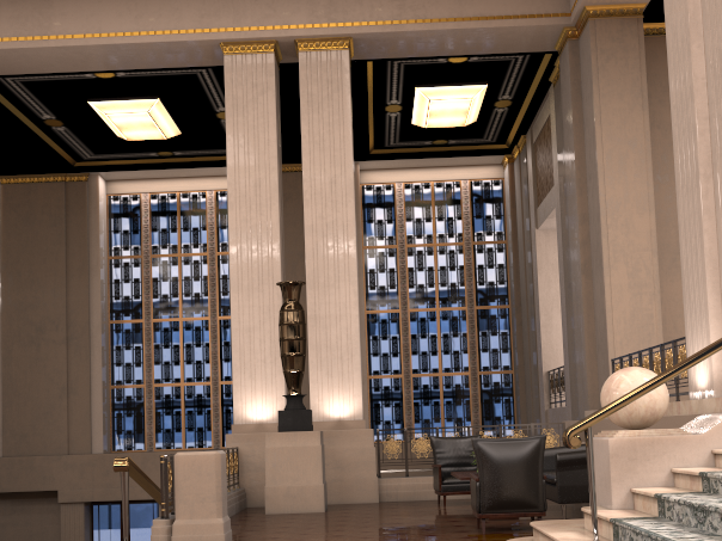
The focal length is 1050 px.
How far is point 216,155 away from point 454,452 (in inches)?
402

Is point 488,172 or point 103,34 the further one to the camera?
point 488,172

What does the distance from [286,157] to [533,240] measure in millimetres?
5118

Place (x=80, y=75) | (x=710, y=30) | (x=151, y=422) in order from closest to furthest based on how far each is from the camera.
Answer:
(x=710, y=30), (x=80, y=75), (x=151, y=422)

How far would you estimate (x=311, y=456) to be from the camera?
12322 millimetres

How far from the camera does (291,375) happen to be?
1270 centimetres

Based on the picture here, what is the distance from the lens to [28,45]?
1465cm

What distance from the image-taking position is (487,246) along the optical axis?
21.8 meters

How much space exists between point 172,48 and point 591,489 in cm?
1008

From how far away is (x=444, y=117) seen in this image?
1848cm

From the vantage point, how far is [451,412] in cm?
2124

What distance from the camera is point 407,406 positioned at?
21.3 metres

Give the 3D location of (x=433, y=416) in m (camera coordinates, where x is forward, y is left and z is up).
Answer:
(21.24, -1.47, -2.97)

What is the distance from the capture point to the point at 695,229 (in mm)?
9040

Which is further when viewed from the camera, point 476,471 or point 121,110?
point 121,110

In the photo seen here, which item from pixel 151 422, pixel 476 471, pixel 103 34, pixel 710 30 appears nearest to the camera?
pixel 710 30

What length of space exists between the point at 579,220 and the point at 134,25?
261 inches

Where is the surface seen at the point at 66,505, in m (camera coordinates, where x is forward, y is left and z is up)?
(20.18, 5.73, -4.58)

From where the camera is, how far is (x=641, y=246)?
1354cm

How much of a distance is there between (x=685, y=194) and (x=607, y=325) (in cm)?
434

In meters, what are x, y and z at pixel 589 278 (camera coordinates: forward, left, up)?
(14.20, -3.08, -0.12)

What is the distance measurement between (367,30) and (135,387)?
1002cm

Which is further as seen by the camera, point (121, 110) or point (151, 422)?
point (151, 422)
